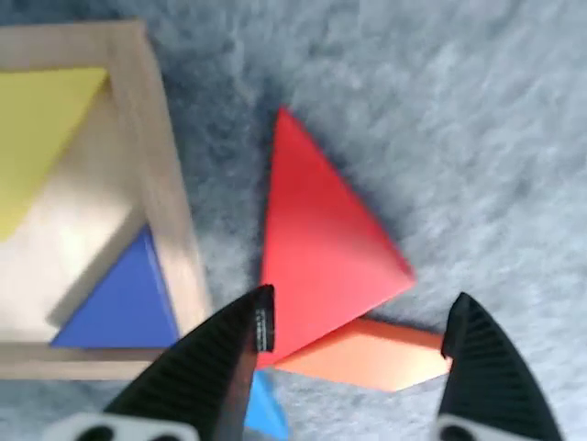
In three-dimensional space, how far apart are the red triangle near <322, 238> and pixel <540, 110>, in centimeters?
6.9 centimeters

Is the red triangle near <322, 238> more in the foreground than pixel <32, 425>? Reply YES or NO.
YES

Please report the distance between the lens and pixel <559, 243>. Measure in centimeters.
13.1 centimeters

Give the depth of pixel <138, 163> relative to the camera. Measure in centimeters.
11.4 centimeters

Measure the straight-line distance from pixel <138, 163> to pixel <59, 157>. Measure in centimeters.
2.6 centimeters

Which is nearer in depth, pixel <135, 147> or pixel <395, 293>?
Pixel <135, 147>

